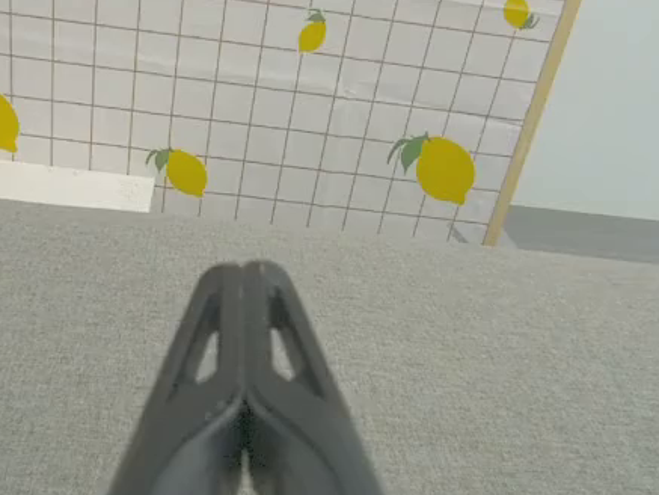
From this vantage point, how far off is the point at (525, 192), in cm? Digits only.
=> 122.0
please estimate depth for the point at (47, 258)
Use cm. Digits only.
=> 36.2
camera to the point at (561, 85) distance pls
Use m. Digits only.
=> 1.129
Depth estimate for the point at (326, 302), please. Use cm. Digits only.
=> 37.6
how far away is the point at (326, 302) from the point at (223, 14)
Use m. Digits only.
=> 0.564
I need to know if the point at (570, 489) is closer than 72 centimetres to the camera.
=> yep
